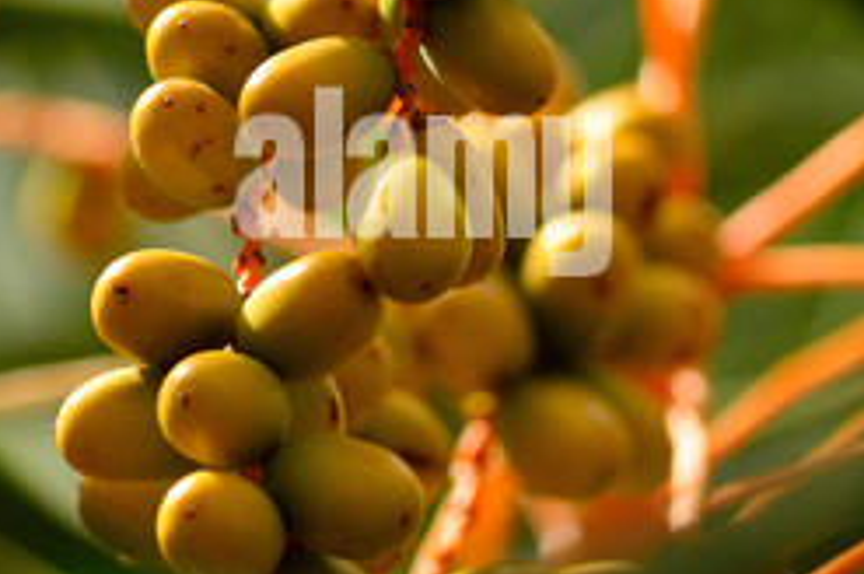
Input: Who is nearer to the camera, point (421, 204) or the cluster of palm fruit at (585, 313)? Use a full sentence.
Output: Of point (421, 204) and the cluster of palm fruit at (585, 313), the lower depth value goes to point (421, 204).
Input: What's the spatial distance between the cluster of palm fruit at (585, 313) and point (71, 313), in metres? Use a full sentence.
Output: The real-world distance between the cluster of palm fruit at (585, 313) and point (71, 313) is approximately 0.158m.
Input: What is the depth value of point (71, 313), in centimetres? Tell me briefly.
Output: In camera coordinates, point (71, 313) has a depth of 56.3cm.
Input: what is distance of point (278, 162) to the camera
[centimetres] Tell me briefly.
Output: Point (278, 162) lies at roughly 34.6cm from the camera.
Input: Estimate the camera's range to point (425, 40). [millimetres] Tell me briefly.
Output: Point (425, 40) has a depth from the camera of 350mm.
